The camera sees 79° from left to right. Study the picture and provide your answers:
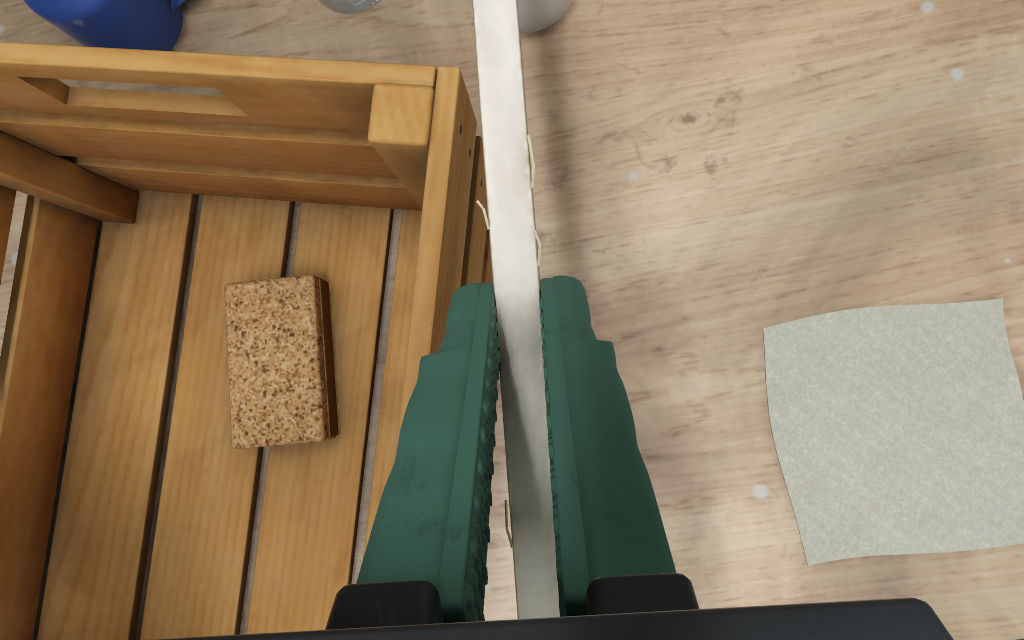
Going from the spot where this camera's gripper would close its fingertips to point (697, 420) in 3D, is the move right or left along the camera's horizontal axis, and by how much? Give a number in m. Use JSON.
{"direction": "right", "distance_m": 0.124}

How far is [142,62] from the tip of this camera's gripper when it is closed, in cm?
19.9

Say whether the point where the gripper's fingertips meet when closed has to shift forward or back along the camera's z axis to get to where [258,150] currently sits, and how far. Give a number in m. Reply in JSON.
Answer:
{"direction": "forward", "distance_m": 0.167}

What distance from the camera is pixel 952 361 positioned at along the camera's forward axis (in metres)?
0.413

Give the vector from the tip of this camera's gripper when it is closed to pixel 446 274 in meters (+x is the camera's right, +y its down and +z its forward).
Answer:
(-0.028, -0.015, 0.080)

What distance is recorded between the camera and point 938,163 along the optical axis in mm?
427

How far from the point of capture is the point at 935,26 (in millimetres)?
437

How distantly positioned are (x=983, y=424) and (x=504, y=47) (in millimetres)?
420

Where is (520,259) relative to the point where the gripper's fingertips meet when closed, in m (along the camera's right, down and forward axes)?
(0.000, -0.012, -0.009)

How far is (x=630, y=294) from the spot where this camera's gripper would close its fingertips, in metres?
0.278

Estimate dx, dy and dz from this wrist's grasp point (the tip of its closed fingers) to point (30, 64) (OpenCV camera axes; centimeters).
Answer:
(-19.9, -10.1, 8.6)

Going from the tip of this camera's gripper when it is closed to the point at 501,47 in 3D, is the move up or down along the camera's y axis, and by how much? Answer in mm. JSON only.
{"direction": "up", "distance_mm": 69}

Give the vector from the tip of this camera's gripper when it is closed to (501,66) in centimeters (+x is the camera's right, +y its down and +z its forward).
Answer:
(-0.5, -6.4, -0.4)

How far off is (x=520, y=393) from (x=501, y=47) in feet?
0.300

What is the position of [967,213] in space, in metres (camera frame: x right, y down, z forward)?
(0.310, -0.073, 0.423)

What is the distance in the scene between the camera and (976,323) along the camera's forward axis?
0.413m

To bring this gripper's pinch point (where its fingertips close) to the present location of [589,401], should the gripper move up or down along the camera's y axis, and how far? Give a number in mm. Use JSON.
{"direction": "down", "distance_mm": 18}

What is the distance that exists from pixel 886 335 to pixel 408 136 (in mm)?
353

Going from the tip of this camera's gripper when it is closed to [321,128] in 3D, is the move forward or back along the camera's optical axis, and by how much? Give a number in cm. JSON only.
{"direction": "forward", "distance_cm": 12.6}

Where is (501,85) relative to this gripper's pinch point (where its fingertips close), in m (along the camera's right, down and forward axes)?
(-0.005, -0.059, -0.004)
